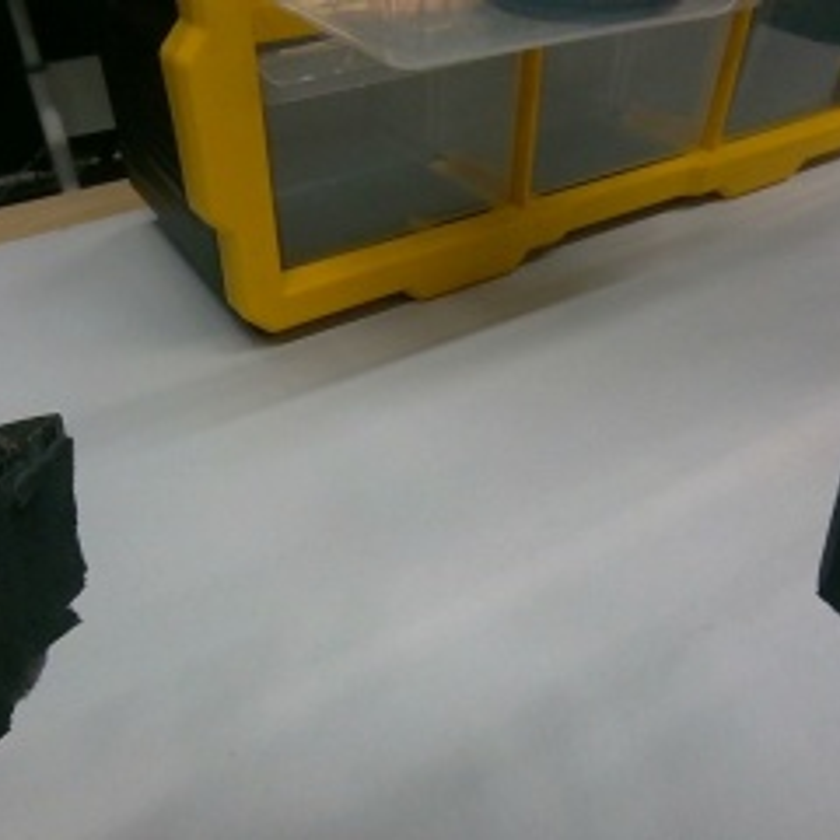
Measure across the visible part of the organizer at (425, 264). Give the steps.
Physical size: about 34.6 cm
Opposite edges: (131, 166), (803, 166)
Size in the image = 803 - 131 = 672 px
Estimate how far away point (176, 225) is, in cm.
33.0
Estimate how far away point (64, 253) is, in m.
0.362
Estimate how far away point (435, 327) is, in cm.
30.8
